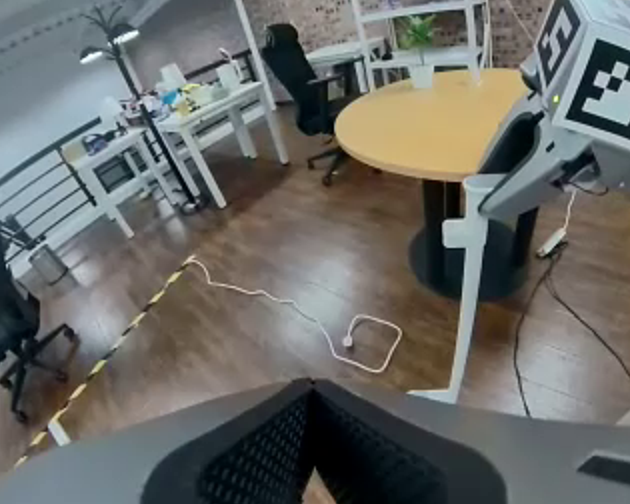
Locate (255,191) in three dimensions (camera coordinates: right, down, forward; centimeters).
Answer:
(-49.6, -50.1, 240.8)

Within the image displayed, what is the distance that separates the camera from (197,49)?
458.0 cm

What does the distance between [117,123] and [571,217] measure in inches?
132.99

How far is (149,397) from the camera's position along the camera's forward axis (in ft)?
3.966

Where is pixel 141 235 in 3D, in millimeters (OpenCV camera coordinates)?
(-1489, -127, 2361)

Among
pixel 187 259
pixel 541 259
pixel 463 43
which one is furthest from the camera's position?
pixel 463 43

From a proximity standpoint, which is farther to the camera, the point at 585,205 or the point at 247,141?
the point at 247,141

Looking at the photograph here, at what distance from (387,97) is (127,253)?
221.2 cm

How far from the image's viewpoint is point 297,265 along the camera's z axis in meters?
1.629

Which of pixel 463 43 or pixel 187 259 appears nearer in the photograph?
pixel 187 259

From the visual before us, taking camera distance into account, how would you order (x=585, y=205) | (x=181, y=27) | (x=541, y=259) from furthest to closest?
(x=181, y=27) → (x=585, y=205) → (x=541, y=259)

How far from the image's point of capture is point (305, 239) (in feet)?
5.837

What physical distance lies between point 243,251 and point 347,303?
31.45 inches

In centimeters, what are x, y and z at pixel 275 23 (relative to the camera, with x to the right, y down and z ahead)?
(-53.6, -307.1, 336.0)

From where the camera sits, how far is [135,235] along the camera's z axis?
2394mm

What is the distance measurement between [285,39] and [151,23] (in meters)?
5.557

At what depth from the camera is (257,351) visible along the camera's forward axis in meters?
1.282

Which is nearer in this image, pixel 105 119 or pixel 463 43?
pixel 105 119

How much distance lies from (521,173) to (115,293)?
226.7 cm

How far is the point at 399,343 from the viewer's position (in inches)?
45.26

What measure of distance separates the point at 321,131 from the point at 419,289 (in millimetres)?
1275

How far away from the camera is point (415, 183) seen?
1.925 meters

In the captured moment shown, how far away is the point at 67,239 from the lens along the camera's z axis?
2.794 metres
